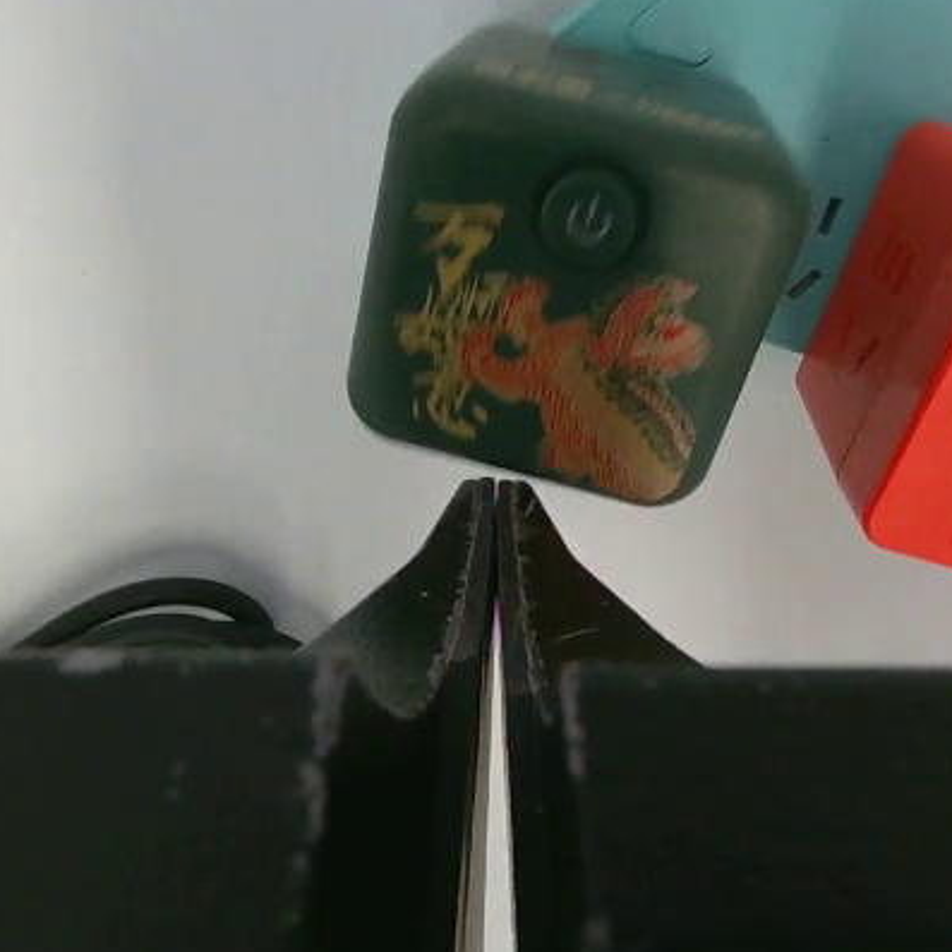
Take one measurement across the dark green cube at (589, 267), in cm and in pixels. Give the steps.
Actual size ≈ 5.6 cm
Edge pixels: (378, 213), (771, 314)
Size in the image = √((771 - 378)² + (314 - 213)²) = 406 px
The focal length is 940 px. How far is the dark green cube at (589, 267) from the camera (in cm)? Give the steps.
Depth = focal length × actual size / size in the image = 940 × 5.6 / 406 = 13.0 cm
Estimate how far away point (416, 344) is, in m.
0.136
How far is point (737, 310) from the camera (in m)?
0.129
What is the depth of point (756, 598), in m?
0.237
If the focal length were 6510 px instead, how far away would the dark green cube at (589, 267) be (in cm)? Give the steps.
Depth = focal length × actual size / size in the image = 6510 × 5.6 / 406 = 89.8 cm
